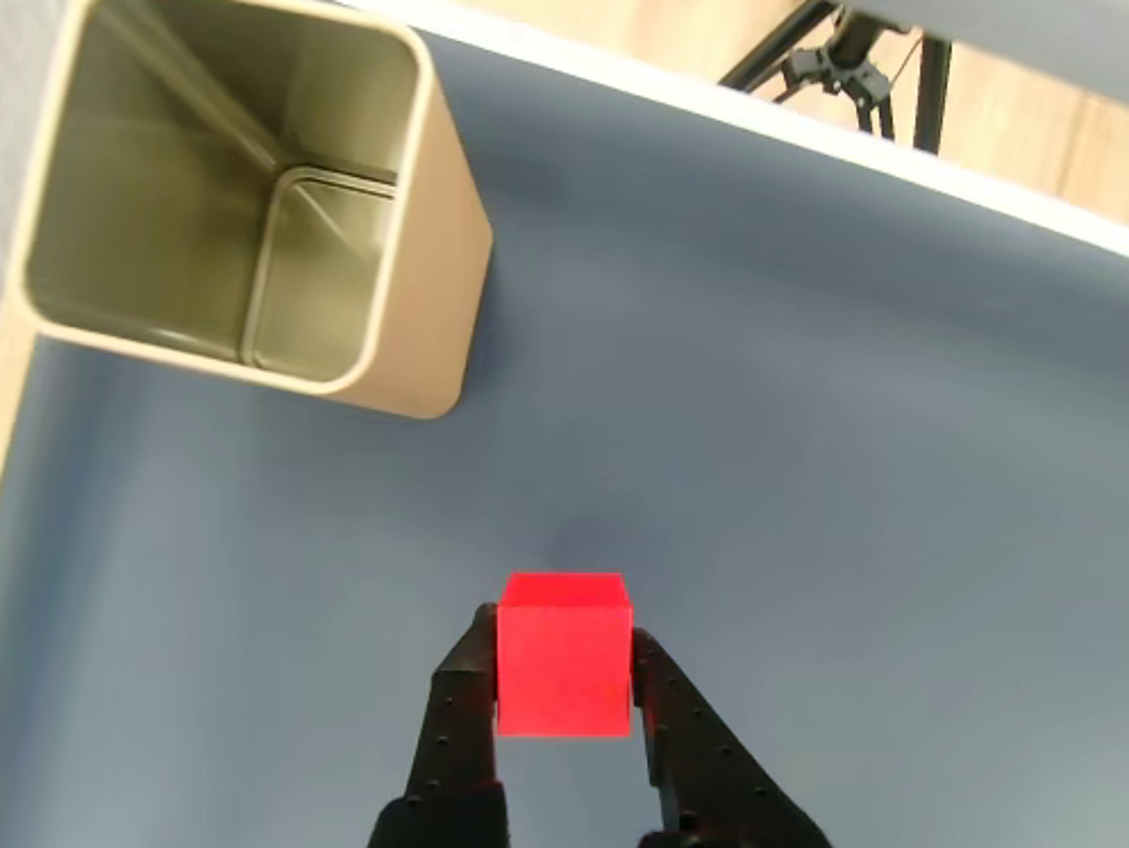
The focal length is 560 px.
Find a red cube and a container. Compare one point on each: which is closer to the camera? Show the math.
Red cube: pixel (555, 678), depth ≈ 13.6 cm
Container: pixel (251, 205), depth ≈ 16.8 cm
Compare the depths: 13.6 < 16.8
Answer: red cube
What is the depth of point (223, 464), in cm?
18.9
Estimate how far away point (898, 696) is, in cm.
19.9
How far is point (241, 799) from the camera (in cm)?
19.8
